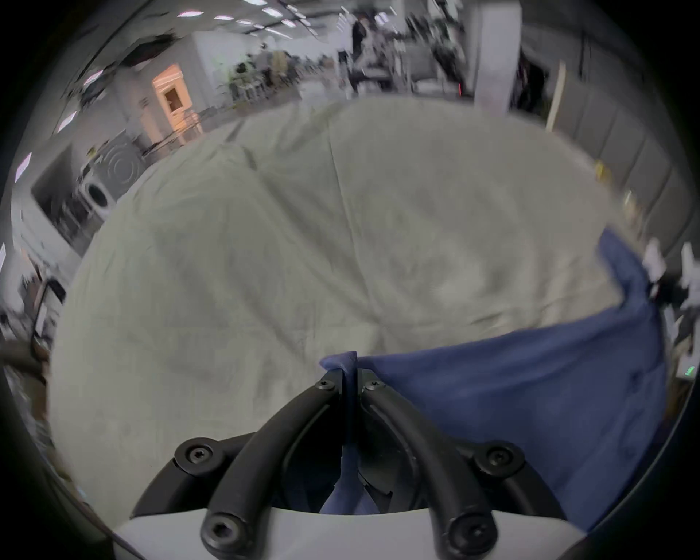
Q: The point at (273, 229) is less than 12 cm from camera, true?
A: No
Q: depth from camera for the point at (197, 421)
[cm] Roughly is fine. Reply in plain English.
A: That's 11 cm.
Q: Which one's further back, the point at (434, 231) or the point at (427, 344)? Reply in plain English.
A: The point at (434, 231) is the more distant one.
Q: I need to know if the point at (459, 378) is closer than 6.6 cm to the camera.
A: No
